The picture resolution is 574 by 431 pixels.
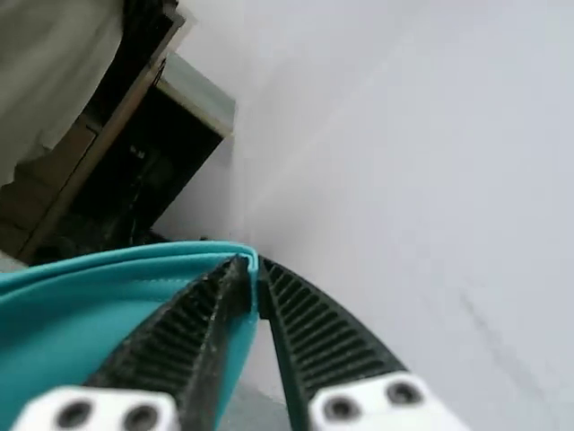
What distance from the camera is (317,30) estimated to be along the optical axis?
1.179 m

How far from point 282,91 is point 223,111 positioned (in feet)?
0.601

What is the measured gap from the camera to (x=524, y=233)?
1.639 feet

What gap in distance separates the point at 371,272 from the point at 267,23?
919 mm

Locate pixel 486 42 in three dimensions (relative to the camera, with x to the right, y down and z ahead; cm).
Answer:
(34.9, -28.5, 69.7)

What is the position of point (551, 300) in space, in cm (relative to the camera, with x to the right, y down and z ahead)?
(29.1, 9.7, 44.1)

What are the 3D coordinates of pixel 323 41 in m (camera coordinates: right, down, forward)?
(0.116, -0.472, 1.146)

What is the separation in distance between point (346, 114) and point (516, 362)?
0.656 metres

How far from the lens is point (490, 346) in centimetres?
48.2

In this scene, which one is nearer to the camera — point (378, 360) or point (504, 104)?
point (378, 360)

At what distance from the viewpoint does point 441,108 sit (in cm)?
72.1

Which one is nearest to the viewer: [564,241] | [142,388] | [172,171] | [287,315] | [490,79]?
[142,388]

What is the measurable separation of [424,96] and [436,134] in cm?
10.7

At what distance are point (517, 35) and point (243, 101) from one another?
84.2cm

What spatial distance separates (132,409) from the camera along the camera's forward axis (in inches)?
2.83

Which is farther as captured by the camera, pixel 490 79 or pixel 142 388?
pixel 490 79

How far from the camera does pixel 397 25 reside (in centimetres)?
95.7

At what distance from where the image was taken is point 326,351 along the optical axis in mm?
92

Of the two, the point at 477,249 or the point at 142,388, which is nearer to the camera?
the point at 142,388

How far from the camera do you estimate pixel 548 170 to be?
50.3 cm

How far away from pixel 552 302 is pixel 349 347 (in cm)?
44.9

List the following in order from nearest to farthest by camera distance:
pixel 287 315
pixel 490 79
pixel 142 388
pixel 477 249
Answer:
pixel 142 388 < pixel 287 315 < pixel 477 249 < pixel 490 79

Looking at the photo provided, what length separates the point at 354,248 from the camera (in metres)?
0.756
